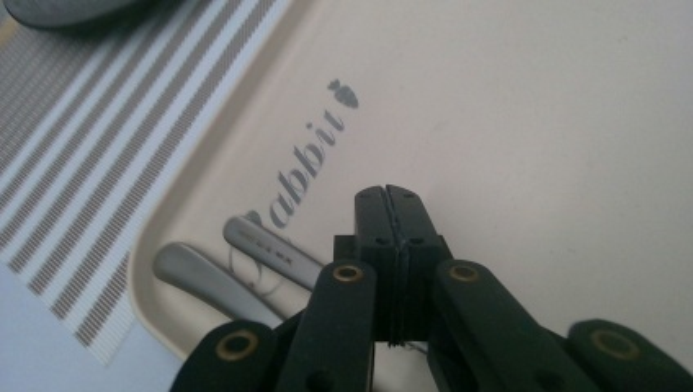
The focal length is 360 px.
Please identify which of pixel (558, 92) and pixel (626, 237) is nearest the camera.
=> Pixel (626, 237).
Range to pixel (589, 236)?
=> 116 millimeters.
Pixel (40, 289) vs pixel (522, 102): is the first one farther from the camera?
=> Yes.
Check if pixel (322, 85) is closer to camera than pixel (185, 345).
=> No.
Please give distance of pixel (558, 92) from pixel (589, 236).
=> 56 millimeters.
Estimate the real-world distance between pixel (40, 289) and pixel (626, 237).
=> 254 millimeters.
